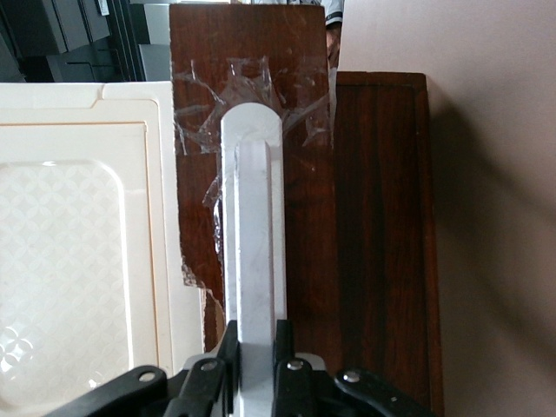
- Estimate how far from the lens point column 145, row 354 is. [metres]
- About 0.287 m.
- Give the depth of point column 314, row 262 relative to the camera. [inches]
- About 6.7 in.
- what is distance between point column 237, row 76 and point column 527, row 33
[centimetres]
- About 17.3 cm.
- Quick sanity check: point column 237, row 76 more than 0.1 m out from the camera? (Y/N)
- Y.
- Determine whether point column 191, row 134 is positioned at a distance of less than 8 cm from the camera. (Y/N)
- N.
